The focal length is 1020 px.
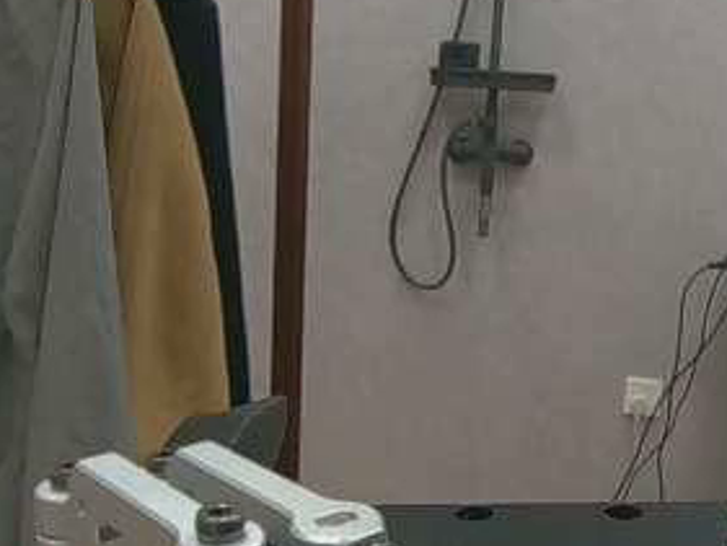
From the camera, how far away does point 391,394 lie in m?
2.44

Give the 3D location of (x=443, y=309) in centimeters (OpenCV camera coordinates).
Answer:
(19.0, 8.1, 238.1)

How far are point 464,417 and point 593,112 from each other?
0.77 metres

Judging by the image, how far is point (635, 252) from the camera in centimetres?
228.6

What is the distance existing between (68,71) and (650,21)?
1664 millimetres

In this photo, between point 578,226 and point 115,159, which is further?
point 578,226

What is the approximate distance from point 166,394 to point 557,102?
1.54 metres

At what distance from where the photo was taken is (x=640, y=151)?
2242 millimetres

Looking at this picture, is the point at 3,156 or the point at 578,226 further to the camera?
the point at 578,226

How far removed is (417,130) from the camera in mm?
2312

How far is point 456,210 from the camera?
2332 millimetres

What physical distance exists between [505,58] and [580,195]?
35.5 cm

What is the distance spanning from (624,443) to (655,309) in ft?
1.07

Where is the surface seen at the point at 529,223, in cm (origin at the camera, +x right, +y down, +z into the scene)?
(38.1, -11.3, 231.2)

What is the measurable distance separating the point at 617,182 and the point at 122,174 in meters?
1.59

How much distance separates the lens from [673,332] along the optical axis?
2306 mm

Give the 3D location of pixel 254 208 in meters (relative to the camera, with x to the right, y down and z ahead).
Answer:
(-0.238, -0.148, 2.315)

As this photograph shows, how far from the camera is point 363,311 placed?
241.2 centimetres

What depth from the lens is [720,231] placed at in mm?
2247

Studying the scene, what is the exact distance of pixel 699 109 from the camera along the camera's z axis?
2.20 meters
